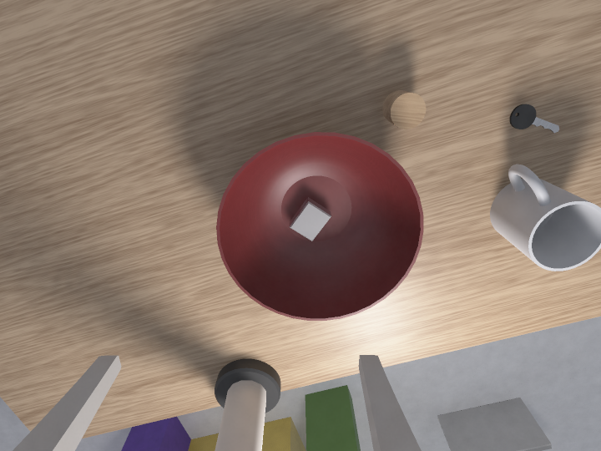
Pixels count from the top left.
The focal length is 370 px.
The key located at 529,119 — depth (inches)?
15 inches
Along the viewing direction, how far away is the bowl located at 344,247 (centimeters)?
43 centimeters
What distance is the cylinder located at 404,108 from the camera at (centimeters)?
34 centimeters
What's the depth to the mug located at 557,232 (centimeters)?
40 centimeters
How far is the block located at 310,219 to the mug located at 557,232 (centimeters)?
27 centimeters
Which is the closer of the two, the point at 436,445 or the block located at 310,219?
the block located at 310,219
